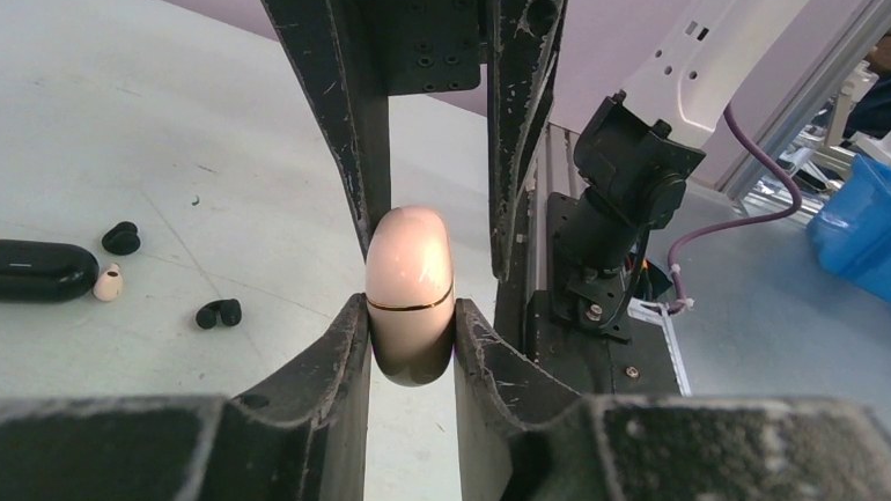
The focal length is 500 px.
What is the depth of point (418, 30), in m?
0.165
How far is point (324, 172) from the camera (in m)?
0.469
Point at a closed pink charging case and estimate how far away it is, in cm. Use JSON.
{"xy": [409, 281], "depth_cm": 12.0}
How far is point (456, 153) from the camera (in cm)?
57.7
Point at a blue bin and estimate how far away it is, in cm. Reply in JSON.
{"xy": [864, 218], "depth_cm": 58.4}
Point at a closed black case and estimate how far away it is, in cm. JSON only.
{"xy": [24, 270], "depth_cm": 27.5}
